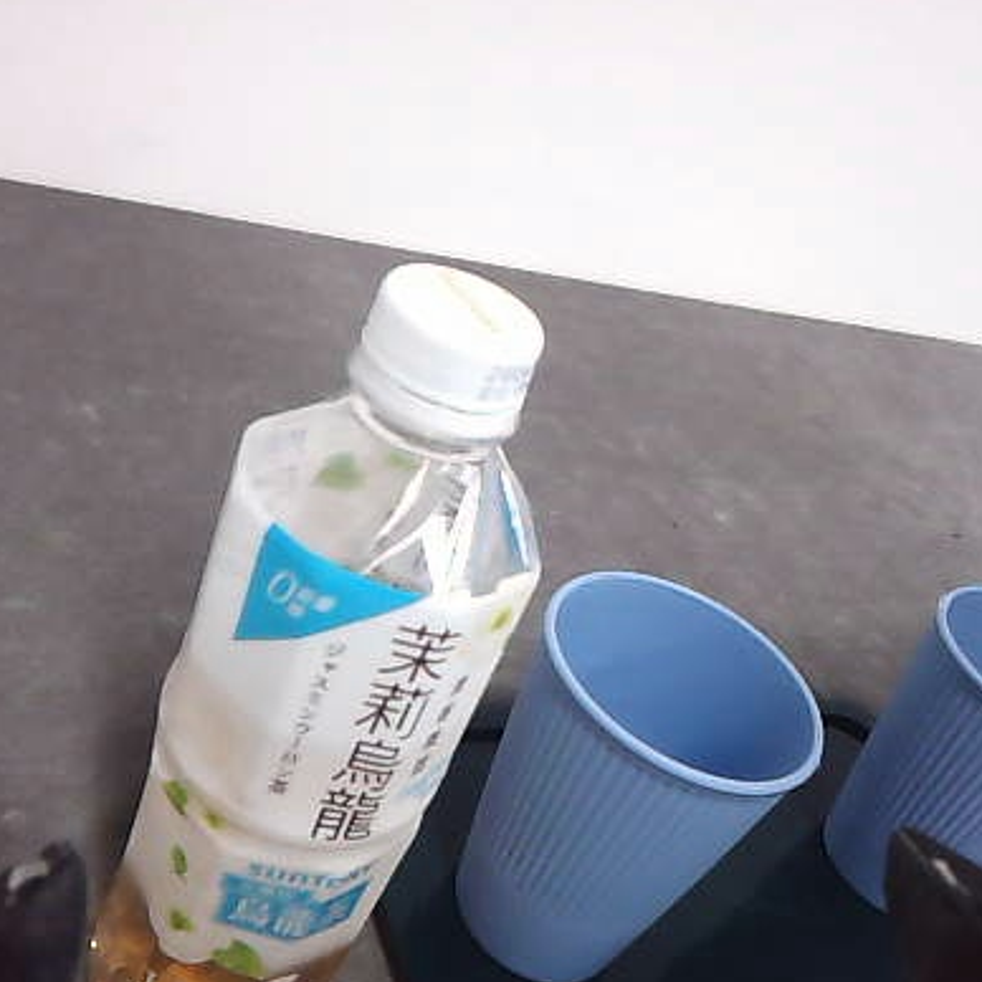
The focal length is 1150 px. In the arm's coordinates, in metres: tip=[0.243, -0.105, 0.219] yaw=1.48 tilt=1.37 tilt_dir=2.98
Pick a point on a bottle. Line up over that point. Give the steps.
Bottle: pixel (373, 565)
Going straight down, the gripper lands: below the image
Offset right in the image ≈ -0.016 m
Offset up in the image ≈ 0.084 m
Image right, in the arm's axes = (cos(yaw), sin(yaw)) = (cos(1.48), sin(1.48)) = (0.091, 0.996)
Image up, in the arm's axes = (-sin(yaw), cos(yaw)) = (-0.996, 0.091)
Move = offset right × image right + offset up × image up = -0.016 × (0.091, 0.996) + 0.084 × (-0.996, 0.091) = (-0.085, -0.008) m
New position = tip + move = (0.243, -0.105) + (-0.085, -0.008) = (0.158, -0.113) m
Length of the move = √((-0.085)² + (-0.008)²) = 0.085 m
Lined up before moving (within 0.02 m)? 0.085 ≥ 0.02, so no
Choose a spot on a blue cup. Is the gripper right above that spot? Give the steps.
Blue cup: pixel (664, 725)
Going straight down, the gripper lands: below the image
Offset right in the image ≈ 0.096 m
Offset up in the image ≈ 0.194 m
Image right, in the arm's axes = (cos(yaw), sin(yaw)) = (cos(1.48), sin(1.48)) = (0.091, 0.996)
Image up, in the arm's axes = (-sin(yaw), cos(yaw)) = (-0.996, 0.091)
Move = offset right × image right + offset up × image up = 0.096 × (0.091, 0.996) + 0.194 × (-0.996, 0.091) = (-0.184, 0.113) m
New position = tip + move = (0.243, -0.105) + (-0.184, 0.113) = (0.059, 0.008) m
Length of the move = √((-0.184)² + 0.113²) = 0.216 m
Lined up (within 0.02 m)? 0.216 ≥ 0.02, so no
